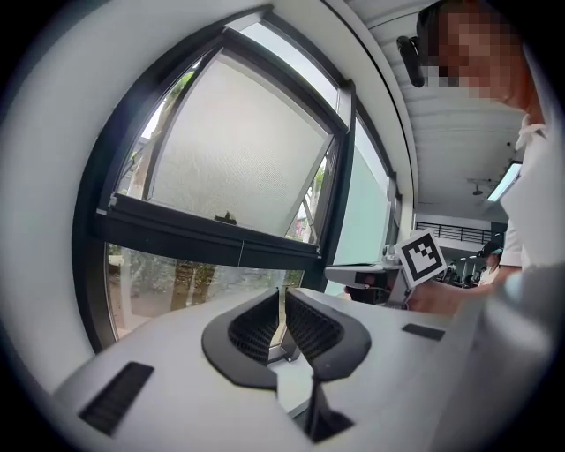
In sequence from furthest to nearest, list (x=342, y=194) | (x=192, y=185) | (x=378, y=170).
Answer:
(x=378, y=170), (x=342, y=194), (x=192, y=185)

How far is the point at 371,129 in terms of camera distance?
1162mm

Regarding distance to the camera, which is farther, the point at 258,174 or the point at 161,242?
the point at 258,174

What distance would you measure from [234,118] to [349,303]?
736mm

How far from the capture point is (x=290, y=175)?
0.778 metres

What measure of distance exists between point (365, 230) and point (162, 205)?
1.588m

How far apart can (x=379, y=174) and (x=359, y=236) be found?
42.58 inches

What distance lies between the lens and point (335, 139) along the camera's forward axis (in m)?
0.733

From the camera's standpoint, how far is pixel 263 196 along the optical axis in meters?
0.745

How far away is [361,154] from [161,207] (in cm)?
143.1

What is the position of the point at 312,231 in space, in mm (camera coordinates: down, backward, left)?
(38, -741, -177)

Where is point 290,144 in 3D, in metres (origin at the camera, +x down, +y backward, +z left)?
(-0.461, -0.692, -0.058)

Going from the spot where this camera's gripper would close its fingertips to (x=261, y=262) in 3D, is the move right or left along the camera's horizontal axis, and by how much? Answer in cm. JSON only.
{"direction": "left", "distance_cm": 7.7}

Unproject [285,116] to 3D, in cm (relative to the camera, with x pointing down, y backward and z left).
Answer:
(-58.3, -60.2, -2.6)

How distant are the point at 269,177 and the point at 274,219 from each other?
26.2cm

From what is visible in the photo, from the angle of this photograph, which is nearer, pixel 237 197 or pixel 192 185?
pixel 192 185

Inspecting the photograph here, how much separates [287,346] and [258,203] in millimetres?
902

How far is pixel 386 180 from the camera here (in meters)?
1.812

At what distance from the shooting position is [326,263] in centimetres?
64.0

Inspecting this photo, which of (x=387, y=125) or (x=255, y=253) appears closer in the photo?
(x=255, y=253)

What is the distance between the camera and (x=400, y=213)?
2.317m

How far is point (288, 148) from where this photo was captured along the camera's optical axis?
69.7 cm

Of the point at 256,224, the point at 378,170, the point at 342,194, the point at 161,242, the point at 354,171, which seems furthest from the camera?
the point at 378,170

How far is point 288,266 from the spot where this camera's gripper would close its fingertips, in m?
0.462

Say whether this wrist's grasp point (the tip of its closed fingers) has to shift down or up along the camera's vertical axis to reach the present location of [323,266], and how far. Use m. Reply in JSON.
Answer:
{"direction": "down", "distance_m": 0.157}

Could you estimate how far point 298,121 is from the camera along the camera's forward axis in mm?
647

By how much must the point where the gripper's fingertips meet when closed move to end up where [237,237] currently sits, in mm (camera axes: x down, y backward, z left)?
(-16, -289, 140)
